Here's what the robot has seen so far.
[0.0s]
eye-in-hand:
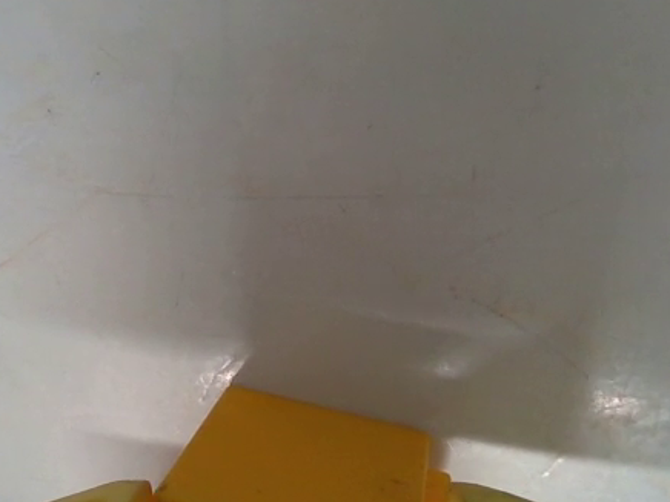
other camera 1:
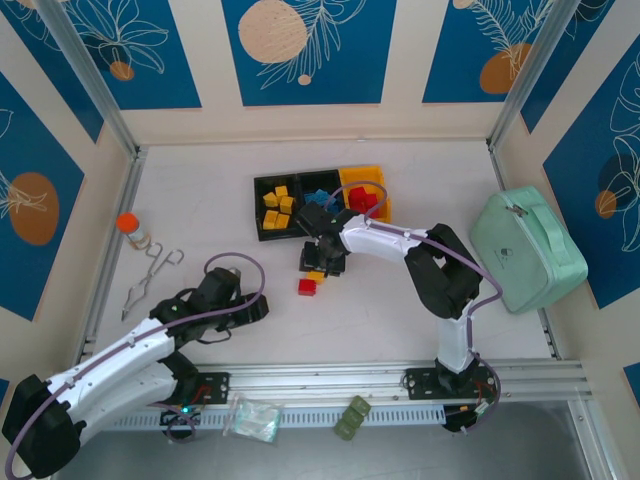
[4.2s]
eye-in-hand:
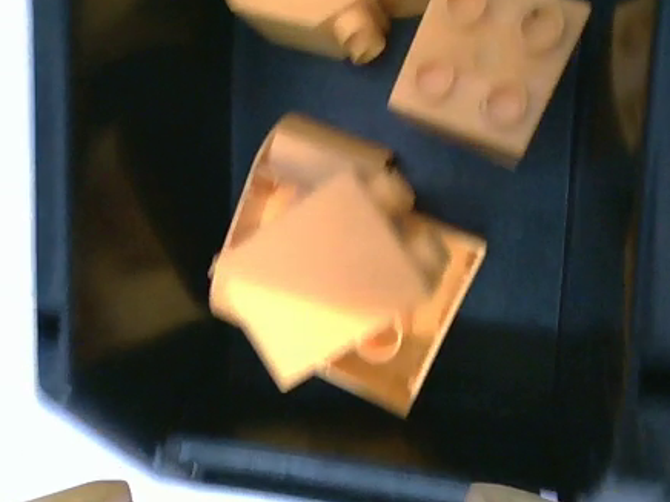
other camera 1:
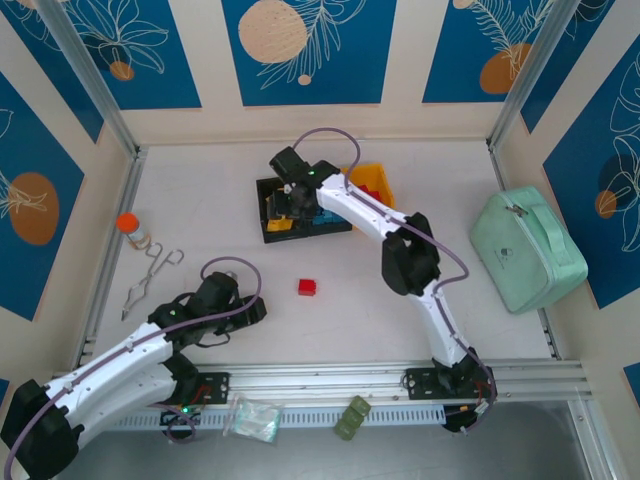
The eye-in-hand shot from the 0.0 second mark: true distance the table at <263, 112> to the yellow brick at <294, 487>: 6cm
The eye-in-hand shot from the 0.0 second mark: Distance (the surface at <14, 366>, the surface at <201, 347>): 5cm
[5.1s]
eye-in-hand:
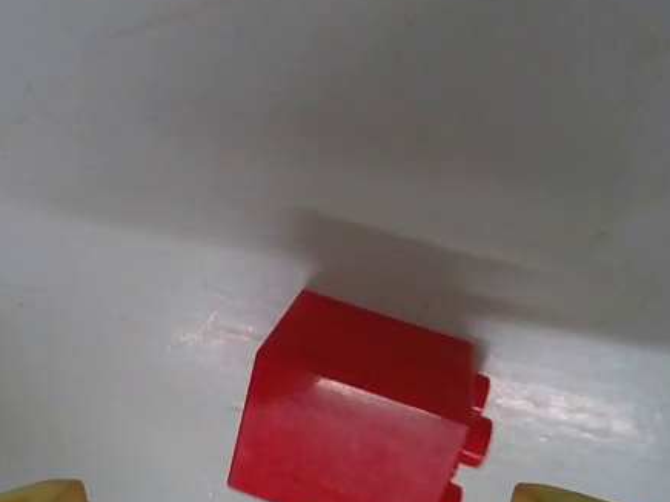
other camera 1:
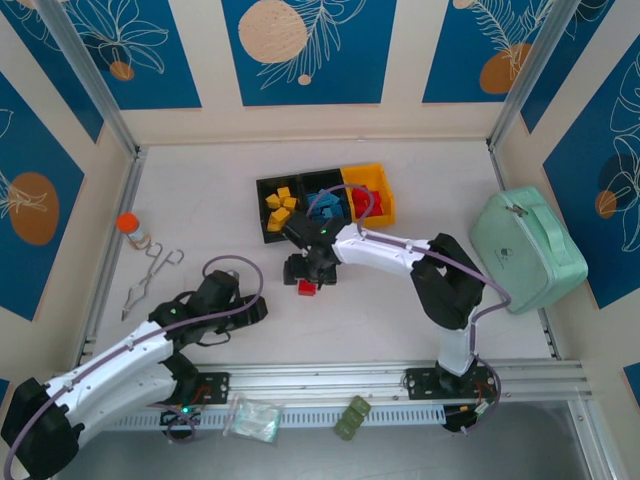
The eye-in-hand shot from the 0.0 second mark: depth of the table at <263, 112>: 10cm
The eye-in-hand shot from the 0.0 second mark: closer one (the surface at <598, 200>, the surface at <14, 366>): The surface at <598, 200>
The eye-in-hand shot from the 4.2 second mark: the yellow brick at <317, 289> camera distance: 13cm
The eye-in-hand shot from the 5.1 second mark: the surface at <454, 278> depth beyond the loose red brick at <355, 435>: 2cm
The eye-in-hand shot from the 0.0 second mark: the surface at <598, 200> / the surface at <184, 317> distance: 7cm
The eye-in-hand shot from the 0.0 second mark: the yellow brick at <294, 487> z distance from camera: 9cm
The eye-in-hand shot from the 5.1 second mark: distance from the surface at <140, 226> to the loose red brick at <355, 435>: 7cm
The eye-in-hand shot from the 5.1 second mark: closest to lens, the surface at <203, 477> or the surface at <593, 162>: The surface at <593, 162>
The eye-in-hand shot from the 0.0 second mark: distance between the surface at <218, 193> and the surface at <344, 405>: 4cm
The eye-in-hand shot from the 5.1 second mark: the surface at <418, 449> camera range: 10cm
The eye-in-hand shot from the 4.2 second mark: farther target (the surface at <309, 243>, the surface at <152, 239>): The surface at <152, 239>
